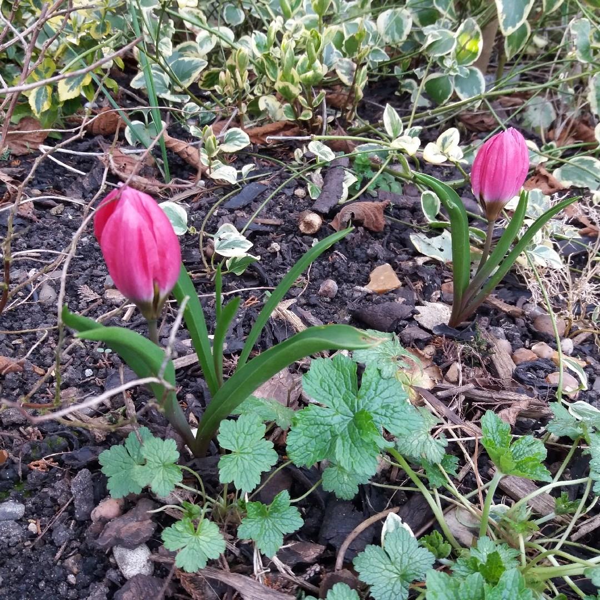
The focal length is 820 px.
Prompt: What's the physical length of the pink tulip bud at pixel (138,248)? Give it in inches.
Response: 2.1 in

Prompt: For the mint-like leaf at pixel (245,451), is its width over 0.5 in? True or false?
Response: true

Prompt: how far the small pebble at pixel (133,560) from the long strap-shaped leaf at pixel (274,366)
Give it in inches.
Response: 4.8 in

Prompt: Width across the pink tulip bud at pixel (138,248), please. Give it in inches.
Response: 1.2 in

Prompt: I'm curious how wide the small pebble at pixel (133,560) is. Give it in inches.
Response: 0.7 in

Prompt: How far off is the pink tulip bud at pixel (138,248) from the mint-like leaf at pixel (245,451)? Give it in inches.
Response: 4.4 in

